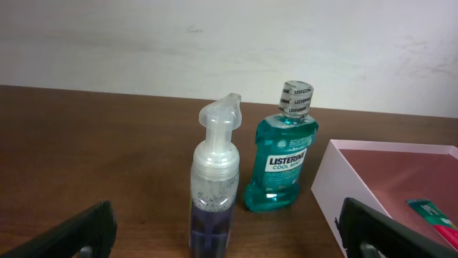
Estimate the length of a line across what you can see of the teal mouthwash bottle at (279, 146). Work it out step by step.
Real span: about 6.3 cm
Edges: (255, 140), (305, 154)
Span in pixels = sqrt((305 - 255)^2 + (154 - 140)^2) = 52 px
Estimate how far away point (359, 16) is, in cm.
53.9
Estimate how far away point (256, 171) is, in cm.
29.1
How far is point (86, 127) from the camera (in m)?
0.451
